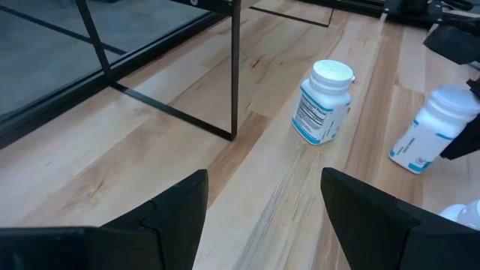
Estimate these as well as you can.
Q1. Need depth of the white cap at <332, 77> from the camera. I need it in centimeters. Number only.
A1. 23

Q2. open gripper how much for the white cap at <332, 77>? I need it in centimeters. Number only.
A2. 4

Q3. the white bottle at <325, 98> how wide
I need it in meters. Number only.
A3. 0.05

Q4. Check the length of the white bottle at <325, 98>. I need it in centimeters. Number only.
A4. 9

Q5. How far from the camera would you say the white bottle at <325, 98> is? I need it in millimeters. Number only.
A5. 241

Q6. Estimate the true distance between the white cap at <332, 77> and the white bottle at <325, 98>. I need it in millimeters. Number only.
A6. 21

